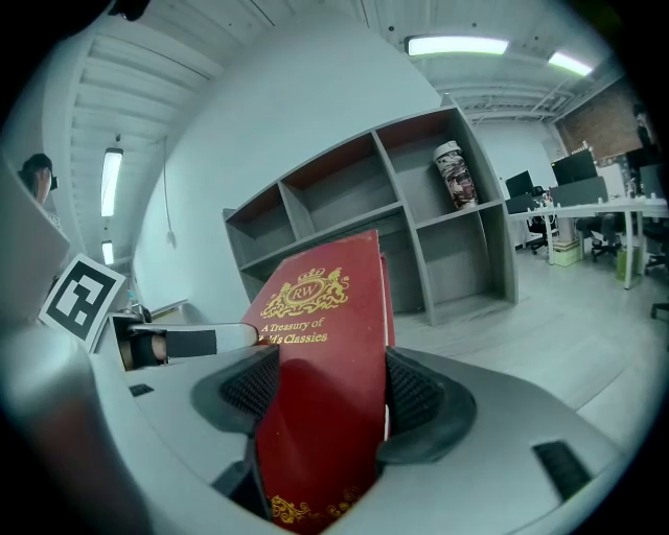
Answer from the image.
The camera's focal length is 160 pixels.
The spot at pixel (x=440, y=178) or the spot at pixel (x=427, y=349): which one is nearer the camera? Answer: the spot at pixel (x=427, y=349)
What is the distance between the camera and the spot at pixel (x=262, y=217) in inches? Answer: roughly 24.6 in
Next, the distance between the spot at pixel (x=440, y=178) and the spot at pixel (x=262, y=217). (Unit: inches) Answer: roughly 26.6 in
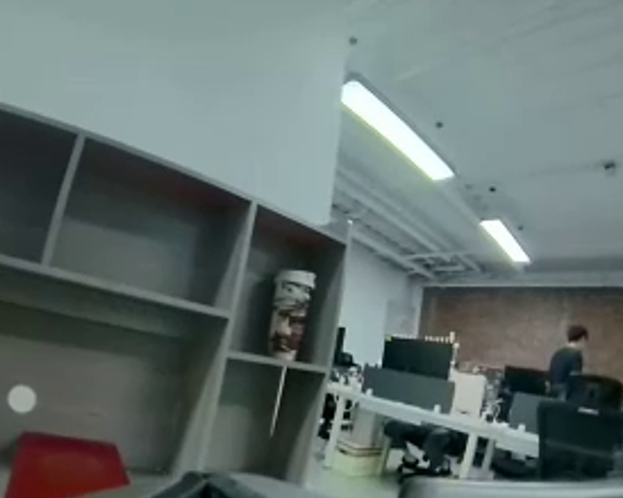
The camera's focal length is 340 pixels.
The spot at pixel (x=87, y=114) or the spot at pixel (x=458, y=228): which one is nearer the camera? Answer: the spot at pixel (x=87, y=114)
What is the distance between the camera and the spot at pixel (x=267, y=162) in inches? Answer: roughly 32.3 in
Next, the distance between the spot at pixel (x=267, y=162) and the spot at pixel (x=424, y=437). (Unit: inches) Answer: roughly 118.0 in
